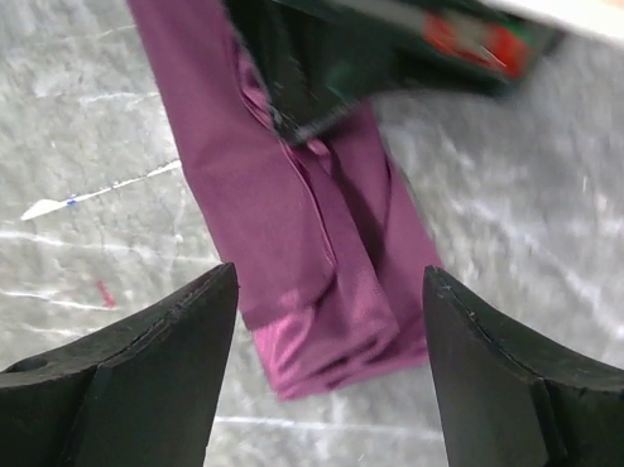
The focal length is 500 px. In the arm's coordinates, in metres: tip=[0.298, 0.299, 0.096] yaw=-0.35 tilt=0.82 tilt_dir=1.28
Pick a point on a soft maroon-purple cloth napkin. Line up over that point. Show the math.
Soft maroon-purple cloth napkin: at (316, 222)
Going straight down, the gripper lands at: (337, 260)
Offset right in the image ~ -0.009 m
Offset up in the image ~ 0.014 m
Image right, in the arm's axes = (cos(yaw), sin(yaw)) = (cos(-0.35), sin(-0.35)) = (0.939, -0.343)
Image up, in the arm's axes = (-sin(yaw), cos(yaw)) = (0.343, 0.939)
Move = offset right * image right + offset up * image up = -0.009 * (0.939, -0.343) + 0.014 * (0.343, 0.939) = (-0.004, 0.016) m
Goal = tip + move = (0.298, 0.299) + (-0.004, 0.016) = (0.294, 0.315) m
Length of the move = sqrt((-0.004)**2 + 0.016**2) = 0.016 m
Lined up before moving (within 0.02 m)? 0.016 < 0.02, so yes
